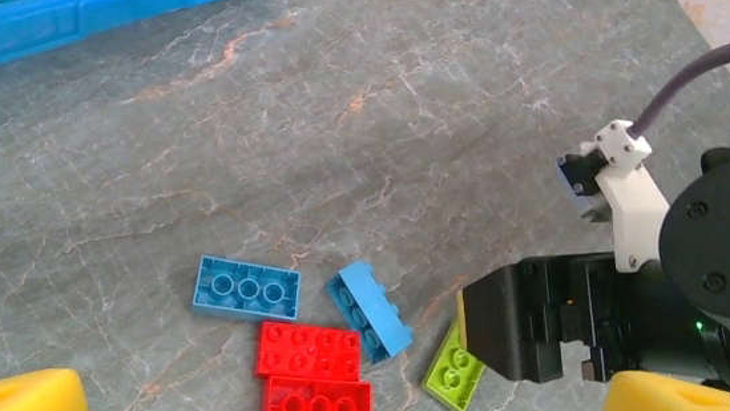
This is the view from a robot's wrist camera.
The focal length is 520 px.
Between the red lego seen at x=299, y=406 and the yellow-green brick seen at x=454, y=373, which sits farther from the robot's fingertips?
yellow-green brick
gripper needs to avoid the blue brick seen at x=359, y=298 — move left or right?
left
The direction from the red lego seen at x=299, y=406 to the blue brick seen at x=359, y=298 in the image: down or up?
up
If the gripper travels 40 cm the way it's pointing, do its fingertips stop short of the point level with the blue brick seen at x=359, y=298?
Nope
